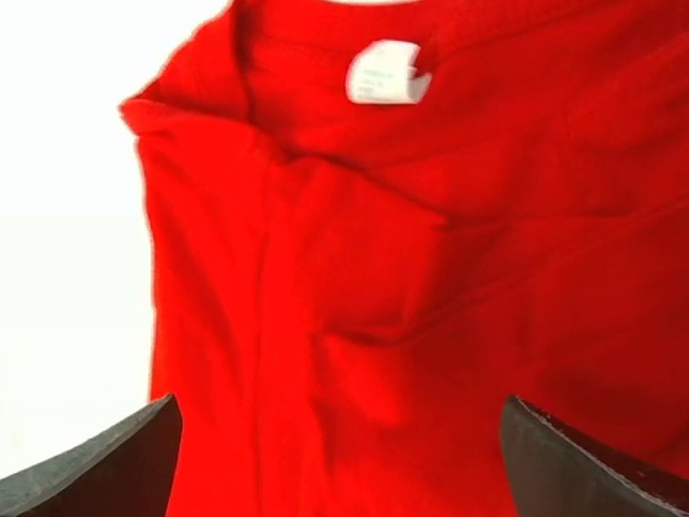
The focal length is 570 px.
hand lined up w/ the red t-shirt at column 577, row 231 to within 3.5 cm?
No
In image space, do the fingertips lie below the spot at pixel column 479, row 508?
No
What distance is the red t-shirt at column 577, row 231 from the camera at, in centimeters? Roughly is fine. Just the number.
16
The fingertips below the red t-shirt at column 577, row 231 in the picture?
Yes
